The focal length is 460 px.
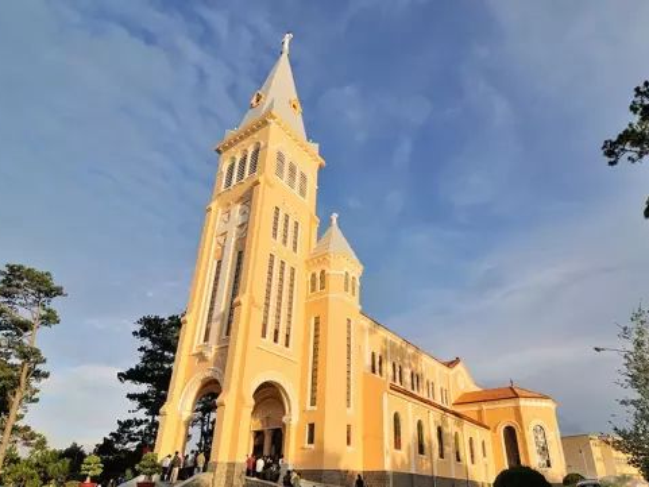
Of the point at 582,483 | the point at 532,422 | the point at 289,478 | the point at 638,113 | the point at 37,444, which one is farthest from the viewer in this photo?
the point at 532,422

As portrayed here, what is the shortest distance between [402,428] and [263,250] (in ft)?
43.6

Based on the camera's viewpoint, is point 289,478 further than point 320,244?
No

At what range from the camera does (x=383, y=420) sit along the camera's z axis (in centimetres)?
2557

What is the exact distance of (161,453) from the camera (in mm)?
23758

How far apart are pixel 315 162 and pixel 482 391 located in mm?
27275

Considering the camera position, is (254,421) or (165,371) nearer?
(254,421)

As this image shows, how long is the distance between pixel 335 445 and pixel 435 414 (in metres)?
9.27

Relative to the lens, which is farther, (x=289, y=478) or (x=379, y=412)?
(x=379, y=412)

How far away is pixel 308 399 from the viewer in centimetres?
2570

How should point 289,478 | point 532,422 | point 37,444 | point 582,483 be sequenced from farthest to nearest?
1. point 532,422
2. point 37,444
3. point 582,483
4. point 289,478

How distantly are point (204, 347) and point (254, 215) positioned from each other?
8.07 m

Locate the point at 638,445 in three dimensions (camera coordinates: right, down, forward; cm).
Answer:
(823, 530, 1168)

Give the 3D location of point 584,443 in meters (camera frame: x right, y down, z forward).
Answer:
(29.90, 22.94, 51.51)

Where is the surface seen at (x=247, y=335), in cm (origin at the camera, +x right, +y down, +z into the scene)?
(-396, 474, 2402)

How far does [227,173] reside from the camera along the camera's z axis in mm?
33315

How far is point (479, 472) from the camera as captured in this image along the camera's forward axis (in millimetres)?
34589

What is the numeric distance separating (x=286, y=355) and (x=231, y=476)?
709 cm

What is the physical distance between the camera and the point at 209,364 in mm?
25143

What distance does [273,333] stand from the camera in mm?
26203

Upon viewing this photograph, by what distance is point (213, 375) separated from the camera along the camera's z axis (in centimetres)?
2463

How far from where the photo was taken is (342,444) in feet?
80.2

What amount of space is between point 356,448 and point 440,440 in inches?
318
